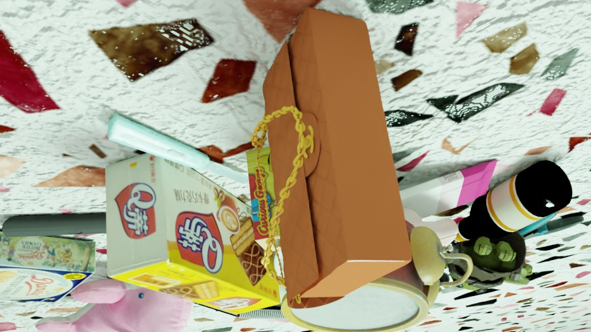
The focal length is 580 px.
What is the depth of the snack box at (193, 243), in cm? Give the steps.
Opposite edges: (106, 234), (278, 285)
Physical span ≈ 18.5 cm
Apparent span = √((278 − 106)² + (285 − 234)²) = 179 px
Depth = focal length × physical span ÷ apparent span = 580 × 18.5 ÷ 179 = 59.9 cm
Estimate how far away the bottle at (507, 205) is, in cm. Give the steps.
Opposite edges: (455, 240), (566, 174)
Physical span ≈ 15.8 cm
Apparent span = √((566 − 455)² + (240 − 174)²) = 129 px
Depth = focal length × physical span ÷ apparent span = 580 × 15.8 ÷ 129 = 71.0 cm
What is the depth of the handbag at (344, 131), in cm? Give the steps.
Opposite edges: (312, 7), (346, 294)
Physical span ≈ 19.6 cm
Apparent span = √((346 − 312)² + (294 − 7)²) = 289 px
Depth = focal length × physical span ÷ apparent span = 580 × 19.6 ÷ 289 = 39.3 cm
